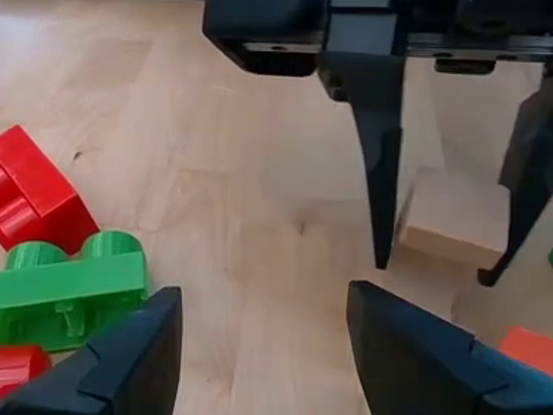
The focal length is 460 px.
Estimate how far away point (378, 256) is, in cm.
17.0
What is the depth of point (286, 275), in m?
0.204
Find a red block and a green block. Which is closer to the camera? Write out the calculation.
Red block: pixel (20, 191), depth ≈ 20.4 cm
Green block: pixel (46, 302), depth ≈ 16.5 cm
Compare the depths: 16.5 < 20.4
Closer to the camera: green block
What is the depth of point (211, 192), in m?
0.236
